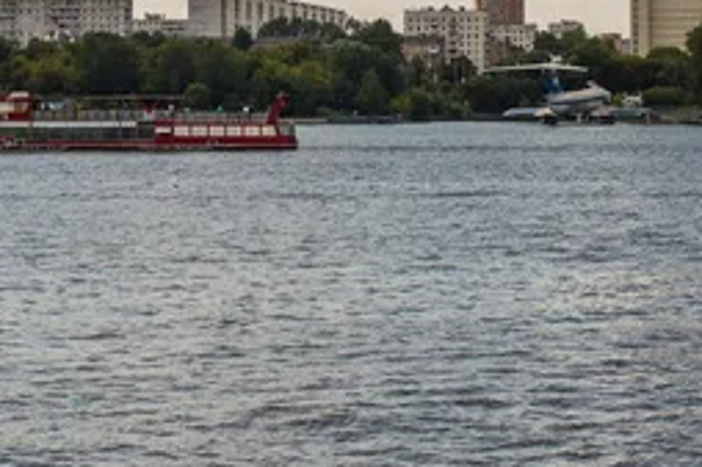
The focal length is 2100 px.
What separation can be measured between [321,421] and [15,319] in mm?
15865

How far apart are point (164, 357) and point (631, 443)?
11371mm

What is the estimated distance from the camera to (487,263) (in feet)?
175

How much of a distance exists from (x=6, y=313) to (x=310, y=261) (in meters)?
14.2

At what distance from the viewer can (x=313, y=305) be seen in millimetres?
42857

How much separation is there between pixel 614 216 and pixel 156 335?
41.1 meters

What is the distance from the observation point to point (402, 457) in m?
23.7

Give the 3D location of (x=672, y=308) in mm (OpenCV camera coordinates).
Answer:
(6429, 1501, 41689)

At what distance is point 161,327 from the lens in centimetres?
3911

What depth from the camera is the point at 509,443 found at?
24.4 metres

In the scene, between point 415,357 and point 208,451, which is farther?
point 415,357

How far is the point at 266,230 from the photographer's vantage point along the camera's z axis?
69649 mm

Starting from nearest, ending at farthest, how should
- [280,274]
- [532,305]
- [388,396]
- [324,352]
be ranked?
[388,396] → [324,352] → [532,305] → [280,274]

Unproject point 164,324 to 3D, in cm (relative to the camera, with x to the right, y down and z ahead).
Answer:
(-347, 169, 3961)

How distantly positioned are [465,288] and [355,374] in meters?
14.9

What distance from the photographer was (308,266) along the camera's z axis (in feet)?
175

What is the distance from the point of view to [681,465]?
75.6 ft

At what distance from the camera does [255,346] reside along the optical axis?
35505 millimetres

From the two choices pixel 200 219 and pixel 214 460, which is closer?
pixel 214 460

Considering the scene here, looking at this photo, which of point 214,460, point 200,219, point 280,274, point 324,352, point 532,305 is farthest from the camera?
point 200,219

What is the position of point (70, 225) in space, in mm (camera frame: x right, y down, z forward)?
(-9735, -308, 73899)

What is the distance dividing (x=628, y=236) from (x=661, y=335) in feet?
94.0

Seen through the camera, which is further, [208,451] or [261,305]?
[261,305]
